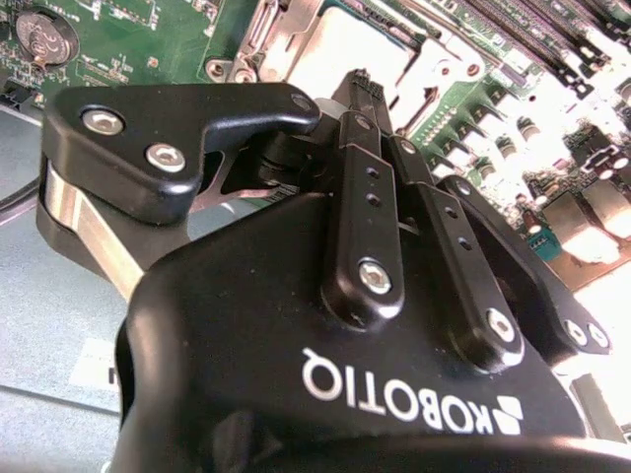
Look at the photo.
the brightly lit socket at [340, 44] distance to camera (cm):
15
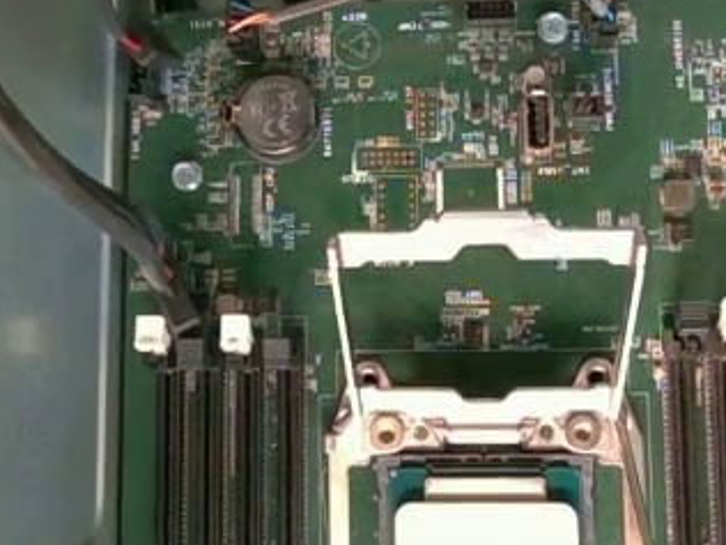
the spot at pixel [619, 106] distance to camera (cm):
22
